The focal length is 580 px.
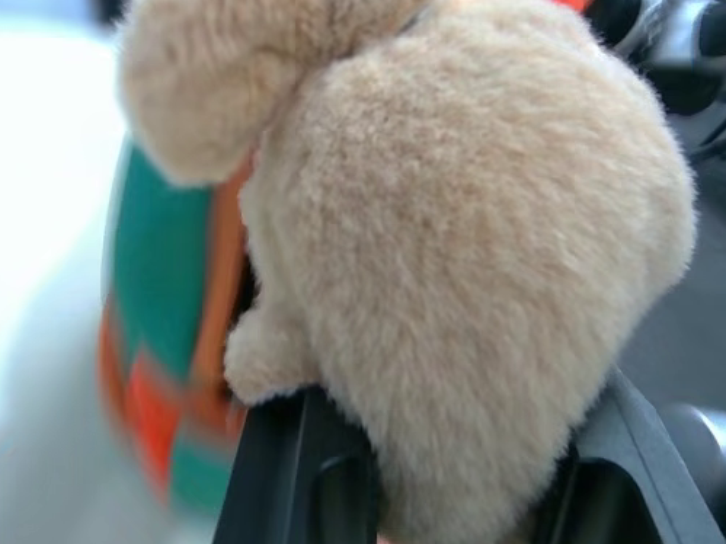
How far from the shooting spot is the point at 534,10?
2.70 inches

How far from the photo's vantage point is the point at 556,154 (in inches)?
2.39

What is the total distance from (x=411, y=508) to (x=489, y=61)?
5.3cm

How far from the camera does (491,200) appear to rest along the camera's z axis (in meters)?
0.059

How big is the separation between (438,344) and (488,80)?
0.099 ft

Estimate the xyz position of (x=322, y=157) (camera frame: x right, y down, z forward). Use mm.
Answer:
(-5, -13, 64)

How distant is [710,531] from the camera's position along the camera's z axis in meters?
0.055

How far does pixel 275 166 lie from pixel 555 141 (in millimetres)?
32

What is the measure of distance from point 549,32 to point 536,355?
39mm

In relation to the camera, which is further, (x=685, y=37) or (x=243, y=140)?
(x=685, y=37)

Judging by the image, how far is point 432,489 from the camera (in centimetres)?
6.5

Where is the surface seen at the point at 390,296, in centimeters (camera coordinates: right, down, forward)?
(0.3, 0.3, 6.2)

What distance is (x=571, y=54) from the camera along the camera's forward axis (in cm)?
6.6

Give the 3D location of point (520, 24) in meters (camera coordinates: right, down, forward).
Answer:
(0.019, -0.030, 0.068)

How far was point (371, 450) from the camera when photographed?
6.5 cm

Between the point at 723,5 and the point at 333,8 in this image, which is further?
the point at 723,5

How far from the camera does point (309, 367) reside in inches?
2.68

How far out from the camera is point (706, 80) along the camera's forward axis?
0.378m

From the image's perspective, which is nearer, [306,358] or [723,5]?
[306,358]
